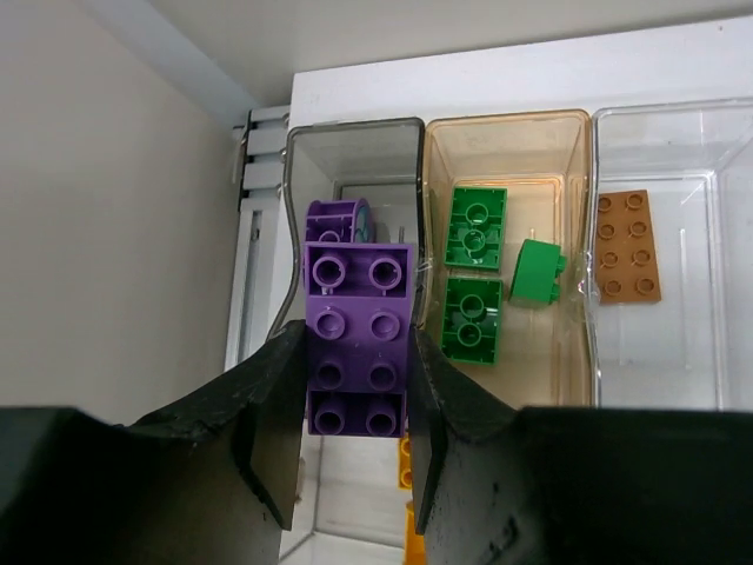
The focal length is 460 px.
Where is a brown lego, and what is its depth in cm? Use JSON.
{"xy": [626, 267], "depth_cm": 25.1}
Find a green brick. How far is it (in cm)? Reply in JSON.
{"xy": [472, 323], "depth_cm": 25.8}
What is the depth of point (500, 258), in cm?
26.1
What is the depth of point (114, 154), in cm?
26.9
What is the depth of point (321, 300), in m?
0.14
